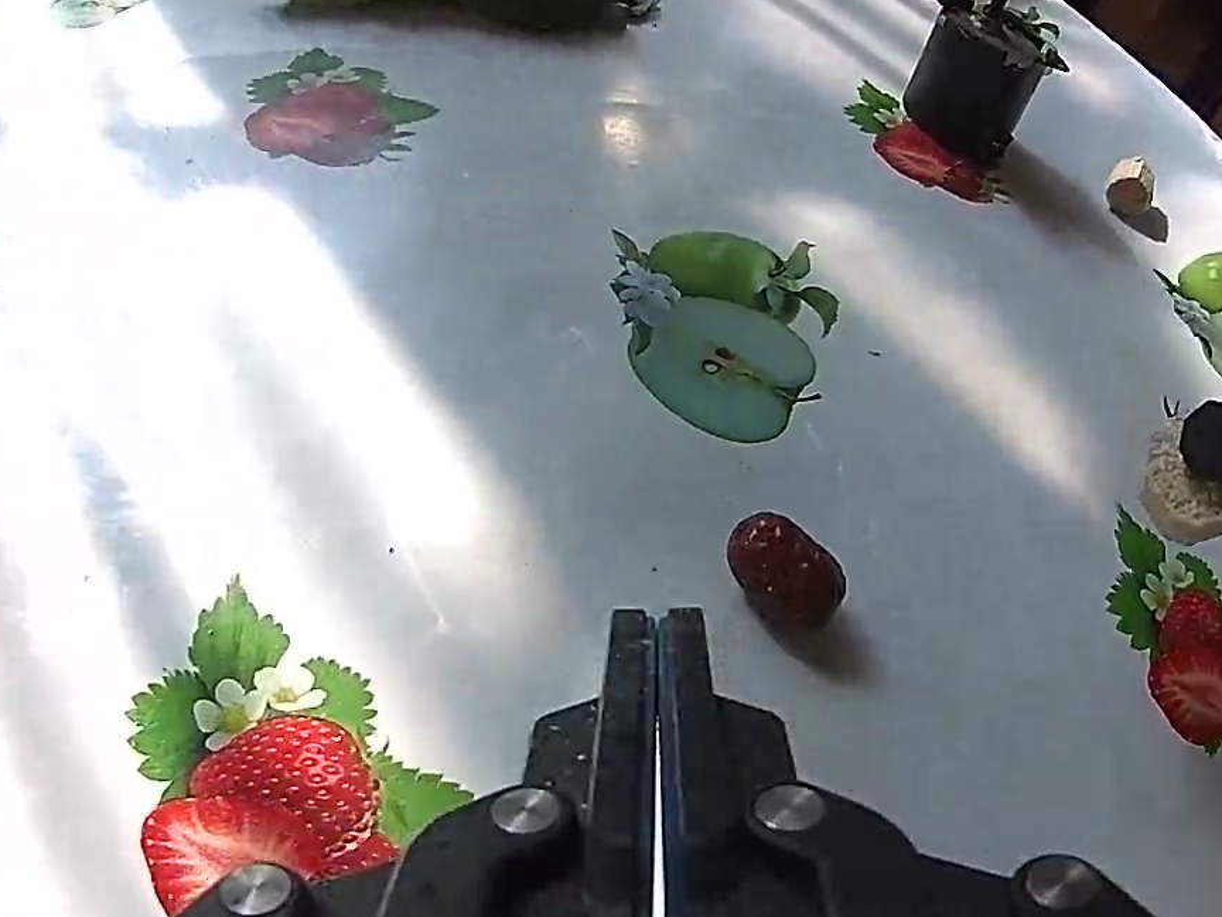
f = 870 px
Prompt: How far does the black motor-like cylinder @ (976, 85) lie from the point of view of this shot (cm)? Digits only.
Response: 36.2

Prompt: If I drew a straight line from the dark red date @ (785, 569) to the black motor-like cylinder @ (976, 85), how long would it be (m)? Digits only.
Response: 0.269

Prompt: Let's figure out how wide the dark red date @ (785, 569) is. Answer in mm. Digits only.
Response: 23

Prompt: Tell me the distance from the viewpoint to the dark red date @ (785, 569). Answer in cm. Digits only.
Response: 20.7

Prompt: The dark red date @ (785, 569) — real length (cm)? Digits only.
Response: 3.4

